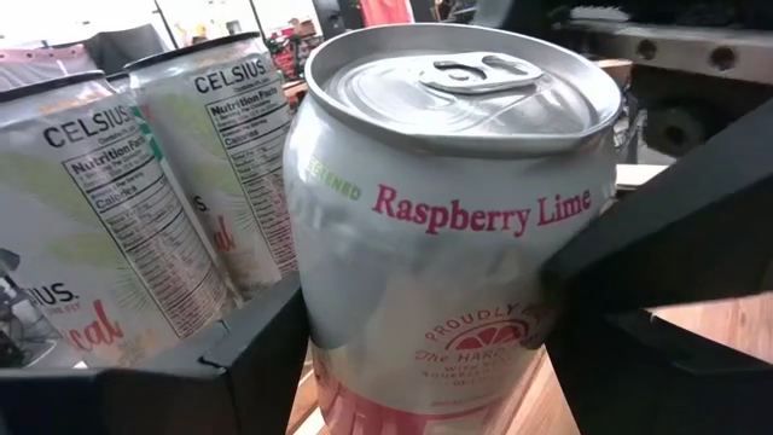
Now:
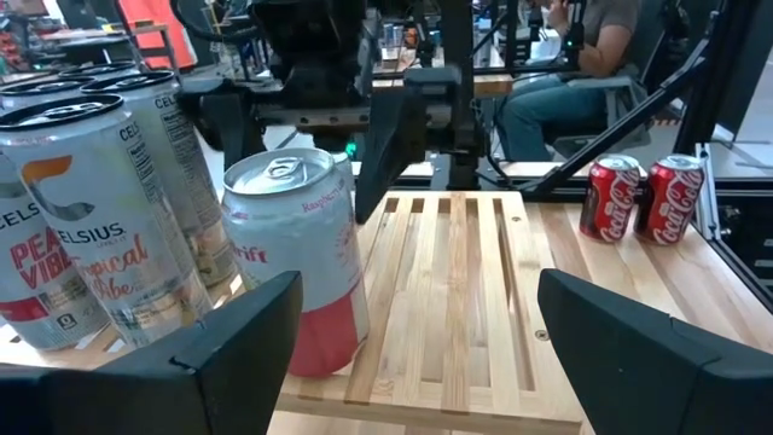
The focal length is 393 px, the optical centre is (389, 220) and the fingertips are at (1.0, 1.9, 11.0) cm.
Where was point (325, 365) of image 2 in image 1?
out of view
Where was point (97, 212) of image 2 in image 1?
[25, 264]
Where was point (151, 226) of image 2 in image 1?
[125, 288]
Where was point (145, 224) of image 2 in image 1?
[112, 286]
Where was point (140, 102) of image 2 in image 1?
[158, 86]
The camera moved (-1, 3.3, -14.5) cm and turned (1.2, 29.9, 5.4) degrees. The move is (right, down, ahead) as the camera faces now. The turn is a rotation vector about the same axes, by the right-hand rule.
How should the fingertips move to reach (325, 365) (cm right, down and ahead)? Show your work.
Match in image 1: out of view, so can't triangulate
Depth by eye ≈ 22.7 cm
Right of the camera = (x - centre x) × depth / focal length = (325 - 389) × 22.7 / 393 = -3.7 cm
Down from the camera = (y - centre y) × depth / focal length = (365 - 220) × 22.7 / 393 = 8.4 cm
Offset = (right, down, depth) - fingertips = (-3.7, 8.4, 22.7) - (1.0, 1.9, 11.0) = (-4.7, 6.5, 11.7) cm
Would the fingertips close on that exact spot? no
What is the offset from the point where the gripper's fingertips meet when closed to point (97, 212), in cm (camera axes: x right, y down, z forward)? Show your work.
Match in image 1: (25, 264)
Lens distortion: small
Without the rotation = (25, 264) rotated by (-1.2, -29.9, -5.4) degrees = (-857, 447)
Disparity in x = -857 - 97 = -954 px
Pixels from centre = -857 - 389 = -1246 px
Depth = (focal length × move right - pixels from centre × move ahead) / disparity = (393 × (-1) - (-1246) × (-14.5)) / (-954) = (-393 - 18067) / (-954) = -18460 / (-954) = 19.4 cm
Right of the camera ≈ -14.6 cm
Down from the camera ≈ -0.4 cm
Offset = (right, down, depth) - fingertips = (-14.6, -0.4, 19.4) - (1.0, 1.9, 11.0) = (-15.6, -2.3, 8.4) cm
Would the fingertips close on that exact spot? no
